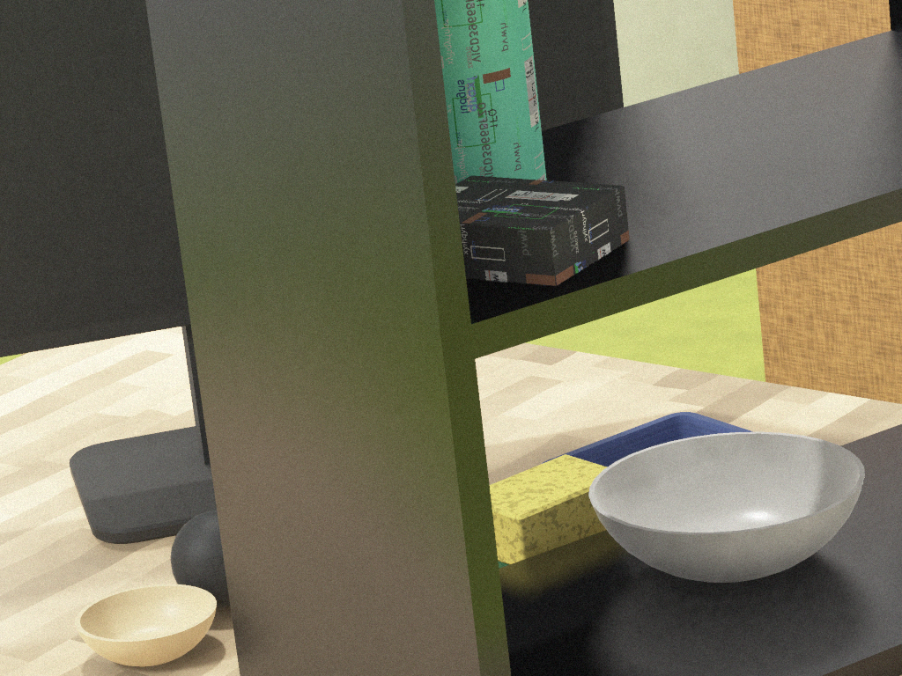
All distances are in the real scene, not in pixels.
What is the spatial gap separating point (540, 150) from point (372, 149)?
19.4 centimetres

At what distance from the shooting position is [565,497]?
6.888ft

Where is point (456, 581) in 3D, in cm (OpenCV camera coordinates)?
(0.3, 11.9, 174.7)

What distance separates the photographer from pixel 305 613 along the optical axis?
189.5 centimetres

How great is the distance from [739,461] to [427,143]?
49.2cm

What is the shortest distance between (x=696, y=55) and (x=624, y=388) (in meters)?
3.036

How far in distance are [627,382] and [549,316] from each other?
2.206 ft

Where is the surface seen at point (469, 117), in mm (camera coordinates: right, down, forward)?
(10, -114, 1844)

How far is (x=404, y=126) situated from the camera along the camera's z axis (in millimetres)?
1672

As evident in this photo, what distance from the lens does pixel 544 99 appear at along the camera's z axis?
2273 millimetres

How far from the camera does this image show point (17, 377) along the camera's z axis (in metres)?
2.549

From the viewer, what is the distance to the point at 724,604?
1982mm

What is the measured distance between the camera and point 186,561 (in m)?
2.077

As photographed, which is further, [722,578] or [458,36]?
[722,578]

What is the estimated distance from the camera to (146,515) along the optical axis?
7.322 feet

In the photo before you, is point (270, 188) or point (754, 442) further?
point (754, 442)
